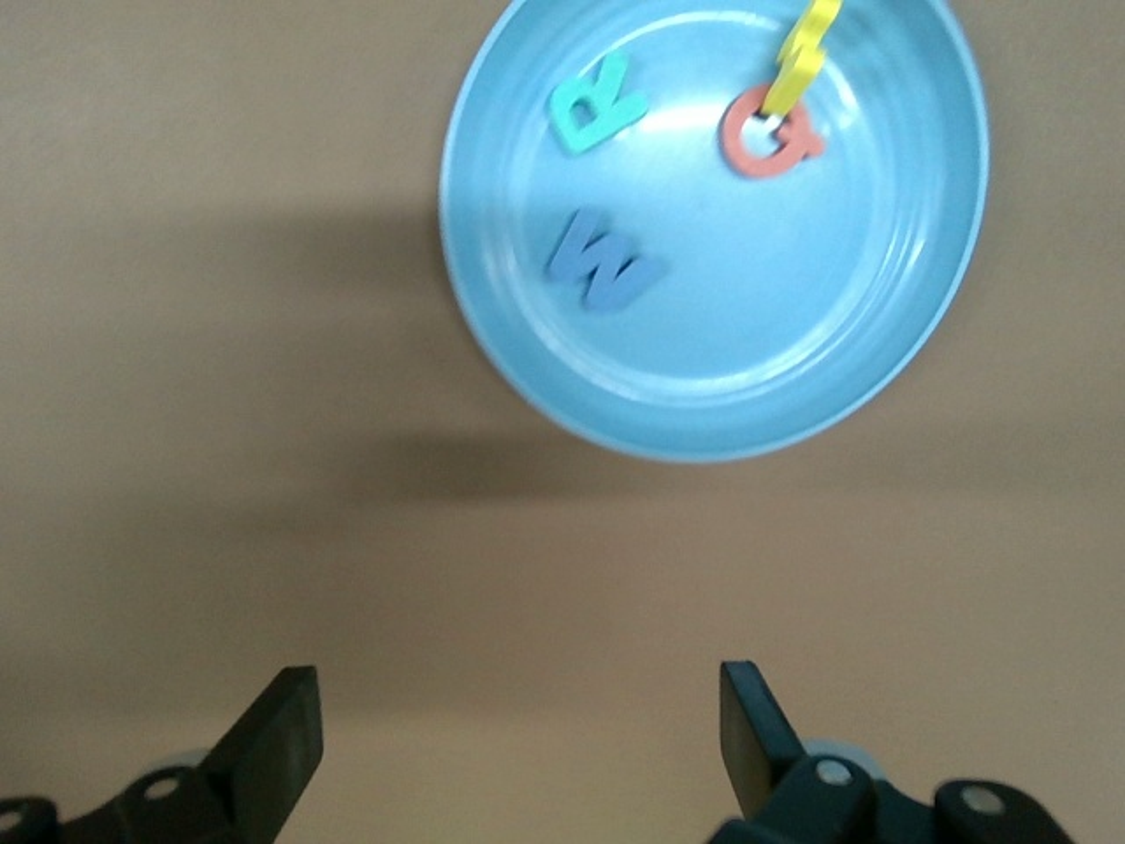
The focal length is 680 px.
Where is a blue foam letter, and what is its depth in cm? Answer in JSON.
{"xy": [623, 276], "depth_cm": 27.6}
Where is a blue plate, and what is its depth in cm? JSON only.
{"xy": [811, 280], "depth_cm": 27.4}
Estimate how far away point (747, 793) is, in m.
0.126
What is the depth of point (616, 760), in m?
0.383
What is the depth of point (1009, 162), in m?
0.261
